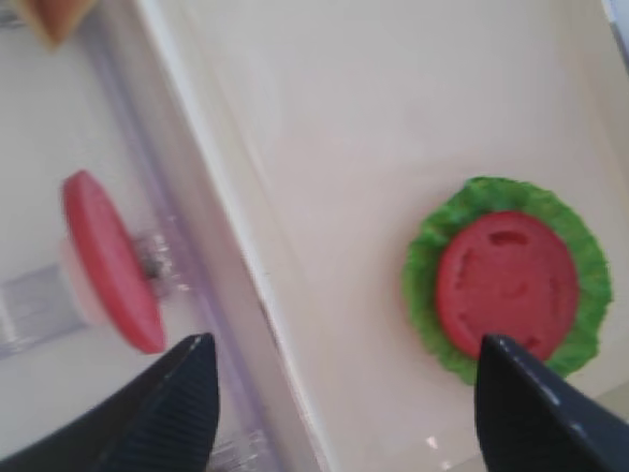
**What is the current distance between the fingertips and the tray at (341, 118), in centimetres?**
About 19.5 cm straight-line.

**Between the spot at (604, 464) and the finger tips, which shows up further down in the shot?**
The spot at (604, 464) is further down in the shot.

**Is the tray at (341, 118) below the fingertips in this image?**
No.

